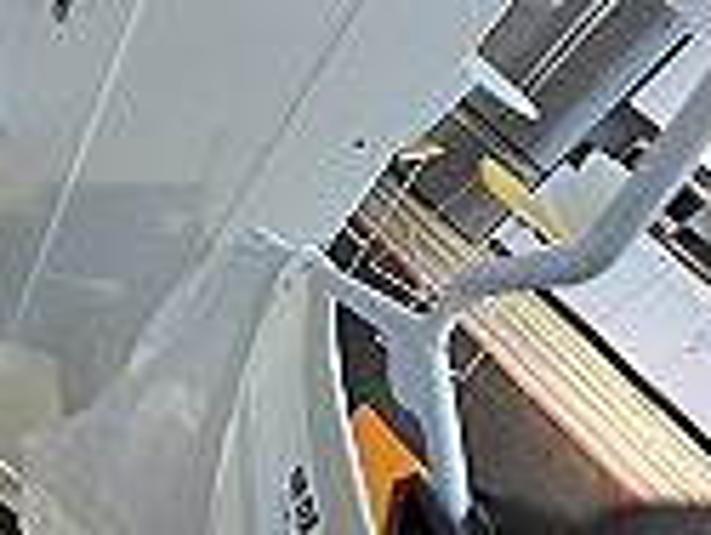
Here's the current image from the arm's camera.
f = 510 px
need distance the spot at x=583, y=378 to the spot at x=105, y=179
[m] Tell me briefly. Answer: I get 3.37 m.
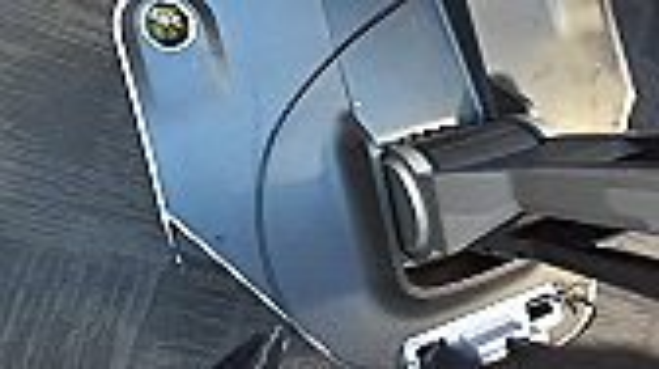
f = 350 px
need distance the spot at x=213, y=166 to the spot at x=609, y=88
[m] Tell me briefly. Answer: I get 0.56 m.
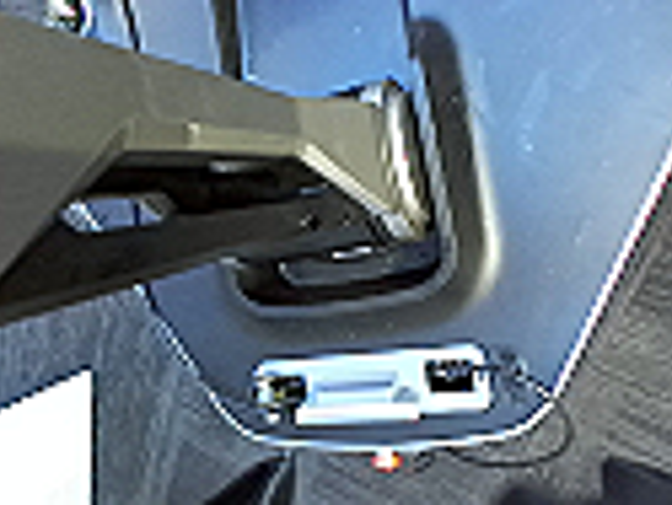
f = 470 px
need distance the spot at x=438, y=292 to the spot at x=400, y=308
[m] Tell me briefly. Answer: I get 0.04 m.
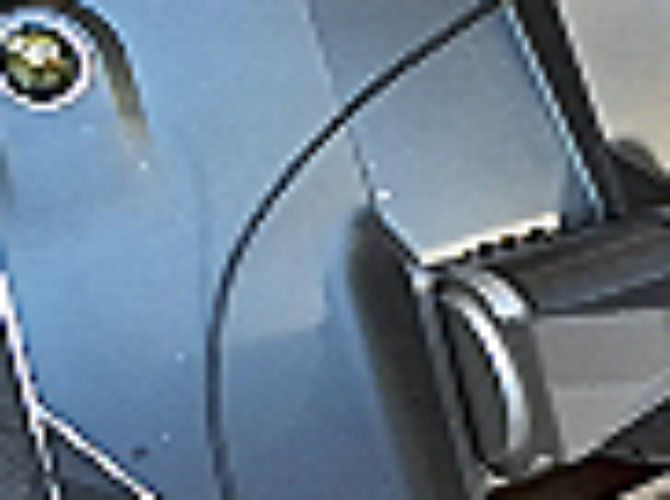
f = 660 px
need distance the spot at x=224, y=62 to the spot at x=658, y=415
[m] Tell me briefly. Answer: I get 0.33 m.
